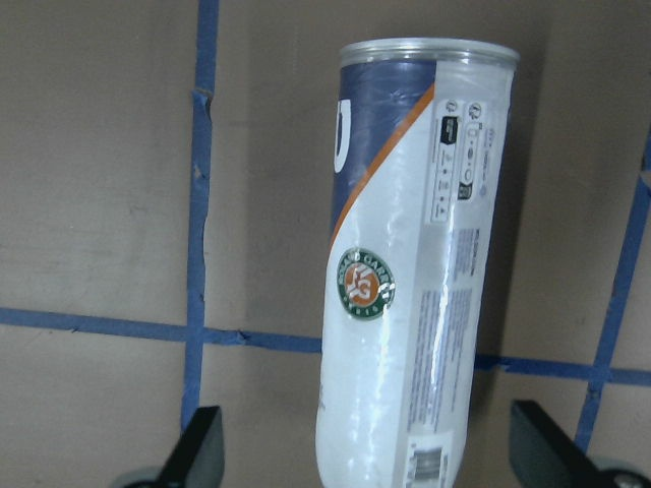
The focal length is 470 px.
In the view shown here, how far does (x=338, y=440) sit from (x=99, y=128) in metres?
0.197

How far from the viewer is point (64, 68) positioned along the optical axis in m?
0.239

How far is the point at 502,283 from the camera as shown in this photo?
26.4 cm

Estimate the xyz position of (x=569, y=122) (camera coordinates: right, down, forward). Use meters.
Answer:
(0.124, -0.062, 0.245)

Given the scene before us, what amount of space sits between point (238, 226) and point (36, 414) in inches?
6.72

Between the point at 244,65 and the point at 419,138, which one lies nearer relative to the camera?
the point at 419,138

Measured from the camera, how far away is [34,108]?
0.797 feet

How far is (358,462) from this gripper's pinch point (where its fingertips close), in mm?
62

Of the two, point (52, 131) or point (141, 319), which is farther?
point (141, 319)

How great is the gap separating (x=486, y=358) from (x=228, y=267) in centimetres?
15.7

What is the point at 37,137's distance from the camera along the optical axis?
0.808 ft

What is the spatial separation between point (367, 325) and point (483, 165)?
0.080m

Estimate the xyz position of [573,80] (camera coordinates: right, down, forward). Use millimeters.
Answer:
(124, -82, 240)

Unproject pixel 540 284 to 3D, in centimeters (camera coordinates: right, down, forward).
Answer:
(11.7, 2.4, 26.4)

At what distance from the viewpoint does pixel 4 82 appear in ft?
0.788

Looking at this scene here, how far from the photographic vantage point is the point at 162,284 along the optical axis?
26.3 cm

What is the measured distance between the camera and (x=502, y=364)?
0.899ft

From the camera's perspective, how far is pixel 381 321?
0.194 meters

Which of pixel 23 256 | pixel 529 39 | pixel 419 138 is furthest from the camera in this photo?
pixel 23 256

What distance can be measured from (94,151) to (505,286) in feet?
0.770

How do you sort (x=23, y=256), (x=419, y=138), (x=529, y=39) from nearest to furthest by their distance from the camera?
(x=419, y=138)
(x=529, y=39)
(x=23, y=256)

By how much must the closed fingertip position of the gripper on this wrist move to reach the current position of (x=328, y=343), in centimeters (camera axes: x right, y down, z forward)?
(-1.2, -1.3, 5.6)

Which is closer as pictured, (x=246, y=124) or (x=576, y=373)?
(x=246, y=124)

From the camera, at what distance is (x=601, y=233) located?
0.257 meters

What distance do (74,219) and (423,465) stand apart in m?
0.217

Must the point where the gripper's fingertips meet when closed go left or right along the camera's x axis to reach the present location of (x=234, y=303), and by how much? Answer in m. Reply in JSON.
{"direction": "left", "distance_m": 0.066}

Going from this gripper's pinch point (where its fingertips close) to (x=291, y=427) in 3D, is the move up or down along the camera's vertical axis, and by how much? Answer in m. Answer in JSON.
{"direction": "down", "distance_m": 0.052}
